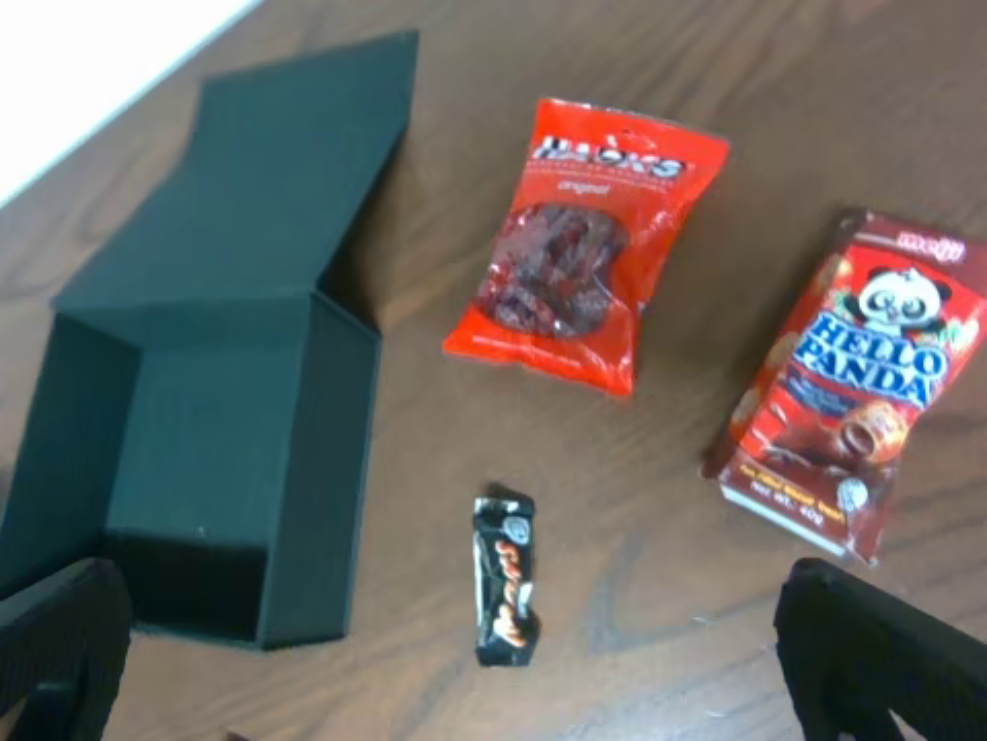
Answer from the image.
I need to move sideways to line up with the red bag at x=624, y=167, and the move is 94 mm right.
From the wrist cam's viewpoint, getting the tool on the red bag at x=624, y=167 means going up.
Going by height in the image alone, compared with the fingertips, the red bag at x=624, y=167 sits higher.
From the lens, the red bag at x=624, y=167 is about 369 mm away.
